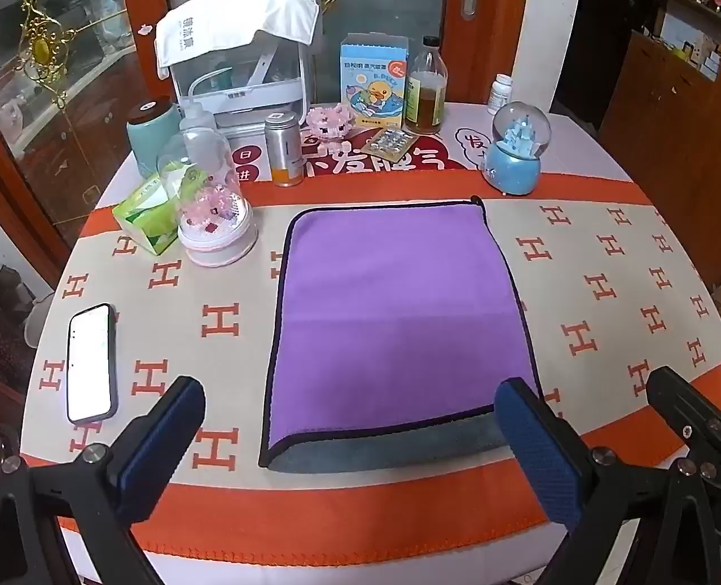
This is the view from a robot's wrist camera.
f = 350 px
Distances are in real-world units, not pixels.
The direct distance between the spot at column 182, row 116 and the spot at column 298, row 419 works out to 541 mm.
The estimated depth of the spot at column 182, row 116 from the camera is 503 mm.
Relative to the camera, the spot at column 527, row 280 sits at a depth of 429 mm.
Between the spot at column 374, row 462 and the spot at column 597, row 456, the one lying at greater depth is the spot at column 374, row 462.
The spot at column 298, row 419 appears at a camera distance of 319 mm.
